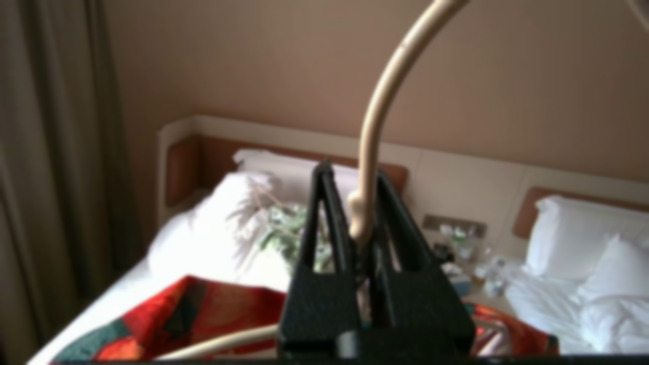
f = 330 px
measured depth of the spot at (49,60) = 1.5 m
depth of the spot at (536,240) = 1.7 m
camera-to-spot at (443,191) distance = 1.7 m
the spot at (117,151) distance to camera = 1.9 m
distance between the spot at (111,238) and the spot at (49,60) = 1.0 m
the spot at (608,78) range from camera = 1.5 m
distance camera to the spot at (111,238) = 2.0 m
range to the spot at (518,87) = 1.5 m
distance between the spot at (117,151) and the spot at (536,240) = 2.4 m
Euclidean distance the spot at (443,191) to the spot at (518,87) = 0.6 m
